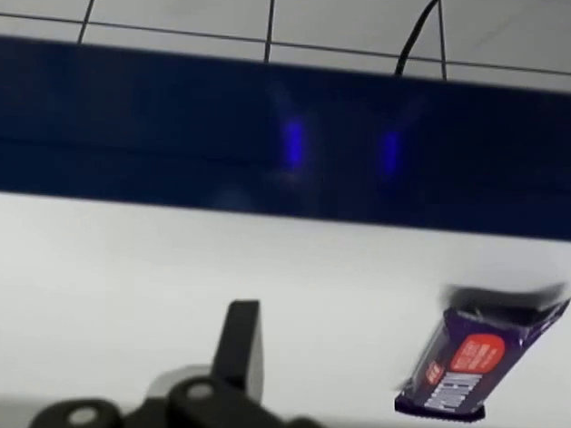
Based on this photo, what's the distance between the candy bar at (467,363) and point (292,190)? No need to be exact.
About 12 cm.
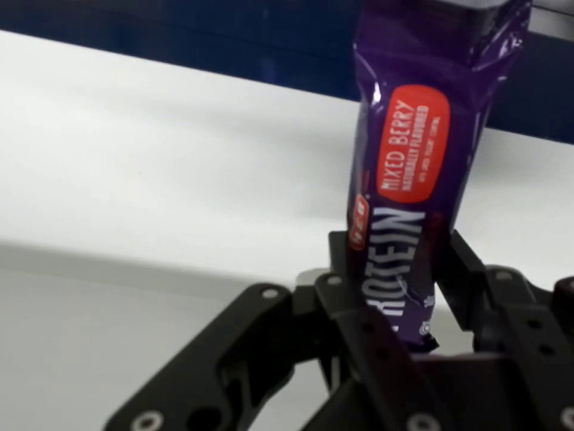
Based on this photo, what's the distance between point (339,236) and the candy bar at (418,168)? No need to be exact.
About 4 cm.
